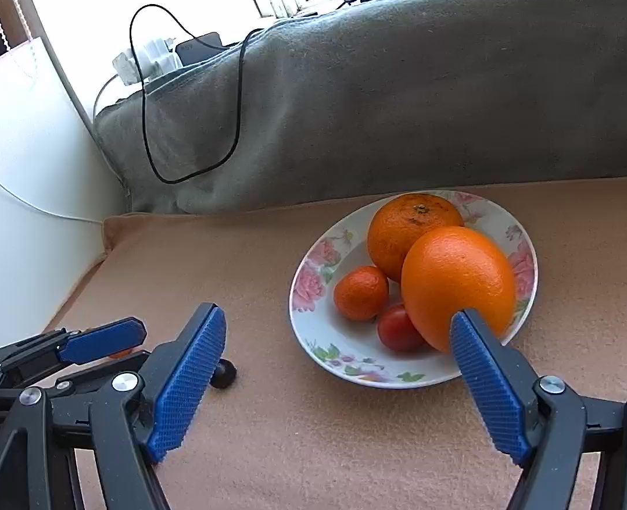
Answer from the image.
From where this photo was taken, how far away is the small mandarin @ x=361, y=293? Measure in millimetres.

~240mm

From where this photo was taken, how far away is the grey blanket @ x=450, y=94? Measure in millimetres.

~243mm

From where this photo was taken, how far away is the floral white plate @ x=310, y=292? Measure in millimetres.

~277mm

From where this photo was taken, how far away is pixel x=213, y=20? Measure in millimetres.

~782mm

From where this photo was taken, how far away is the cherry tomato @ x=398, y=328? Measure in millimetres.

~219mm

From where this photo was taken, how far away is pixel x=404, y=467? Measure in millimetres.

~174mm

